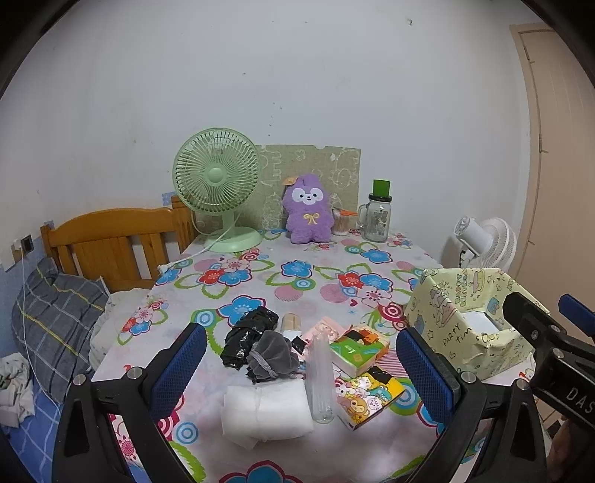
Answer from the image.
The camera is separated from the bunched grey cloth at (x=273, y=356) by 0.239 m.
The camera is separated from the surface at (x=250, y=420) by 0.176 m.
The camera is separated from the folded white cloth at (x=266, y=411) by 0.188 m.
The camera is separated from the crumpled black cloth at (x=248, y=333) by 0.282 m.
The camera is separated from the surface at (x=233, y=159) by 0.473 m.
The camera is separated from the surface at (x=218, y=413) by 0.202 m.
